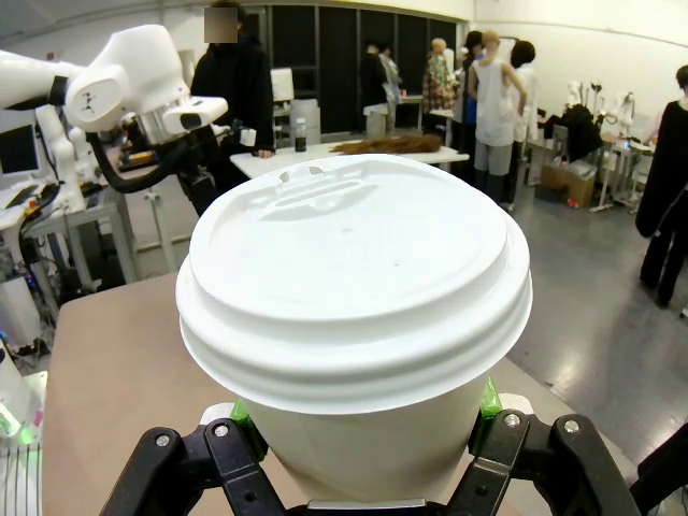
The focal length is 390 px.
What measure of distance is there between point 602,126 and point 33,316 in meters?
5.642

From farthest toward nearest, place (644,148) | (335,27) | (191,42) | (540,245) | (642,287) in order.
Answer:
(335,27), (191,42), (644,148), (540,245), (642,287)

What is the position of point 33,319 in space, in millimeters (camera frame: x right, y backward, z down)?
(-1873, -1818, 315)

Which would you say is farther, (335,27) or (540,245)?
(335,27)

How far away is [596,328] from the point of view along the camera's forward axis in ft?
6.672

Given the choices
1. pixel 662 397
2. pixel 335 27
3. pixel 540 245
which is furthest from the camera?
pixel 335 27

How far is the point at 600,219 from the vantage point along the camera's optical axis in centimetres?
353.3

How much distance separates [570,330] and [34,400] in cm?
245.7

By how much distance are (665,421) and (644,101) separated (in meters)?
4.267

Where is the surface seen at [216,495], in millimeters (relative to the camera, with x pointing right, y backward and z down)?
(-166, -430, 295)

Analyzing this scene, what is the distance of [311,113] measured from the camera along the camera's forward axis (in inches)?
181.57

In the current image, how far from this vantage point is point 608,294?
2.345m

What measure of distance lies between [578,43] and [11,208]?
656.3 centimetres

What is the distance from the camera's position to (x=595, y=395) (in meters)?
1.589

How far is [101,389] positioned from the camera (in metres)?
0.578

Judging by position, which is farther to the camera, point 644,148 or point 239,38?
point 644,148

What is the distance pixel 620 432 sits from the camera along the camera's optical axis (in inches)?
54.11

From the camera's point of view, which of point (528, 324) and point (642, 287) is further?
point (642, 287)

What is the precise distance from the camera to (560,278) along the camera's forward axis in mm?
2532

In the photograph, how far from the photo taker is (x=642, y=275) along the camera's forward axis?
242.3 cm

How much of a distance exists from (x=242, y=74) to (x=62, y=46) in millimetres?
5039

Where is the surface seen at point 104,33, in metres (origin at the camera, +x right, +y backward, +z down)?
(-3.682, -4.430, -3.592)

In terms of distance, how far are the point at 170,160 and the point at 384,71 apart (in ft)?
15.720
